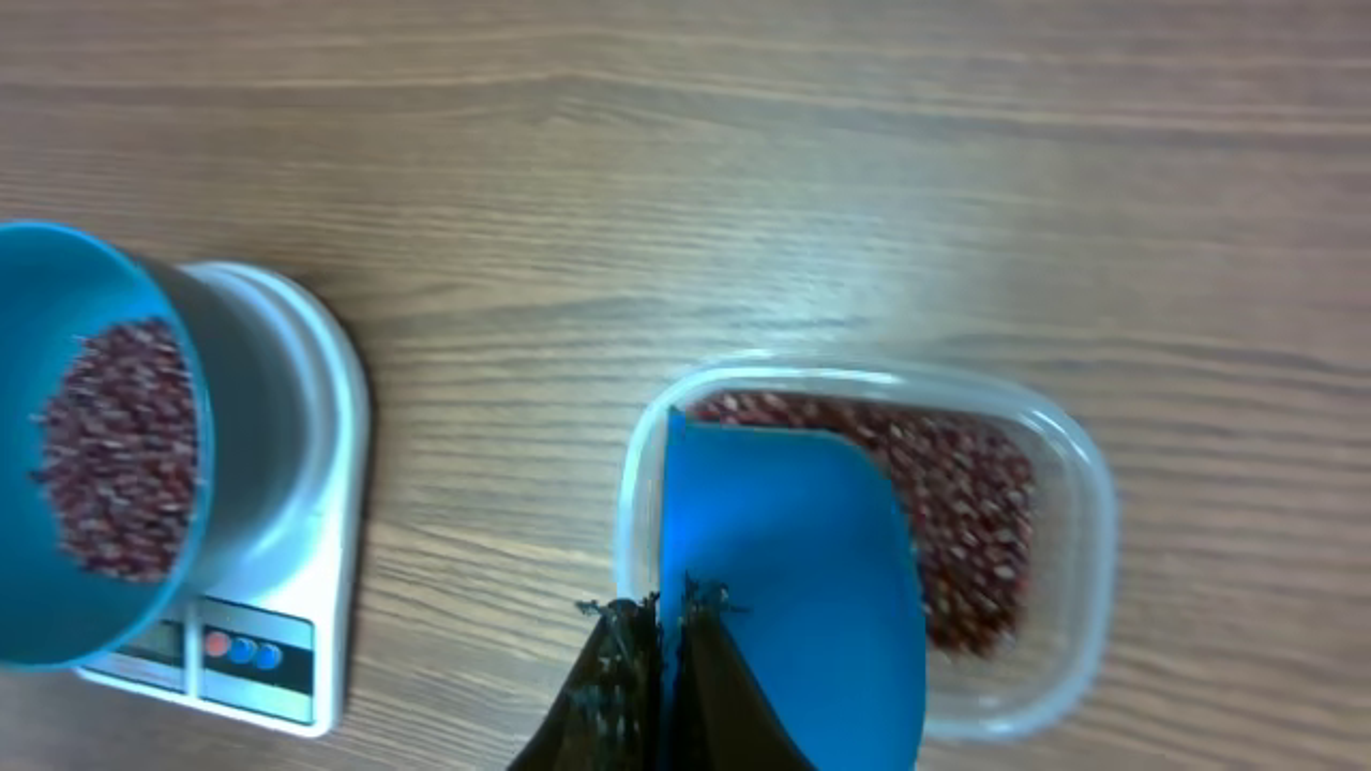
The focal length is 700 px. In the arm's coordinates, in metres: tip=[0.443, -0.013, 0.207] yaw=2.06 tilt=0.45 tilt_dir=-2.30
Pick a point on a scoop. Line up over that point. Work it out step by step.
Scoop: pixel (793, 579)
Going straight down, the gripper lands at: (761, 461)
Error right in the picture ≈ 0.015 m
Error up in the picture ≈ 0.005 m (measured in the arm's xy plane; from this camera angle, the point appears below the landing spot)
Picture right, in the arm's axes = (cos(yaw), sin(yaw)) = (cos(2.06), sin(2.06)) = (-0.470, 0.883)
Picture up, in the arm's axes = (-sin(yaw), cos(yaw)) = (-0.883, -0.470)
Move = error right × picture right + error up × picture up = 0.015 × (-0.470, 0.883) + 0.005 × (-0.883, -0.470) = (-0.011, 0.011) m
Goal = tip + move = (0.443, -0.013) + (-0.011, 0.011) = (0.432, -0.002) m
Distance to move = √((-0.011)² + 0.011²) = 0.016 m
Lined up already (within 0.02 m)? 0.016 < 0.02, so yes
